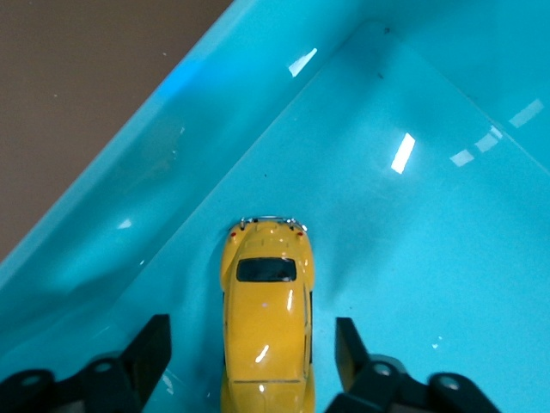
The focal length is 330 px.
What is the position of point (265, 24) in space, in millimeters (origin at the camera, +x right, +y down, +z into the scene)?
(-3, -50, 91)

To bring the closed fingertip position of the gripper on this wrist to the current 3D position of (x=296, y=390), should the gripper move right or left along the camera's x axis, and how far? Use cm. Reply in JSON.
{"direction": "right", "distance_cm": 2.0}

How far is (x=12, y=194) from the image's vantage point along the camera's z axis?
0.182 meters

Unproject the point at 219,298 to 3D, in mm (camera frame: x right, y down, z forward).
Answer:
(-31, 49, 182)

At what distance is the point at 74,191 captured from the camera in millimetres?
77

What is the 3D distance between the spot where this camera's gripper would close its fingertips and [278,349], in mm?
22

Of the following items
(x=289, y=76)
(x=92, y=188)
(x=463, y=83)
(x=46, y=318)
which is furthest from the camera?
(x=463, y=83)

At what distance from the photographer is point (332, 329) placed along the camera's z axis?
182 mm

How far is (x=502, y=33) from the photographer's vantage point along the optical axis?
141 millimetres

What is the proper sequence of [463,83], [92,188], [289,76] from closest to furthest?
1. [92,188]
2. [289,76]
3. [463,83]

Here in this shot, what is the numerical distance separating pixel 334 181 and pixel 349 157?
16 millimetres

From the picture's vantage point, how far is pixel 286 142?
0.181 m

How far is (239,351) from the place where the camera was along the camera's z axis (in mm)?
145

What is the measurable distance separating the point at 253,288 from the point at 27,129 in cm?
15.3

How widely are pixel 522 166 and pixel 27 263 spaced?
22.2 cm

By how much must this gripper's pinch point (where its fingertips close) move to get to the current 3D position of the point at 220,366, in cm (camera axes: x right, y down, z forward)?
(-2.0, 2.7, 1.8)

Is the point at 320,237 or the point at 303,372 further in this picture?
the point at 320,237

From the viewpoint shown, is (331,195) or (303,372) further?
(331,195)

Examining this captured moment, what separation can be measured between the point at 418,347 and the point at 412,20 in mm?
173

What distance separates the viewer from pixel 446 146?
7.12 inches

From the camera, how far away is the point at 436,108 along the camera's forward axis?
0.592 feet

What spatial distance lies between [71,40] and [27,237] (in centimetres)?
15.3

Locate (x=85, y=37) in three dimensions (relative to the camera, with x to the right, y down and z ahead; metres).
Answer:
(-0.105, -0.093, 0.180)

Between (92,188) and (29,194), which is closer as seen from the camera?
(92,188)

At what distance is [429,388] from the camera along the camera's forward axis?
0.331 ft

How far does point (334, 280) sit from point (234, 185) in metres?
0.076

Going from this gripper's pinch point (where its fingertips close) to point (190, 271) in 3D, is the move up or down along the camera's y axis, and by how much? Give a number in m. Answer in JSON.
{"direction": "up", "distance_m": 0.025}
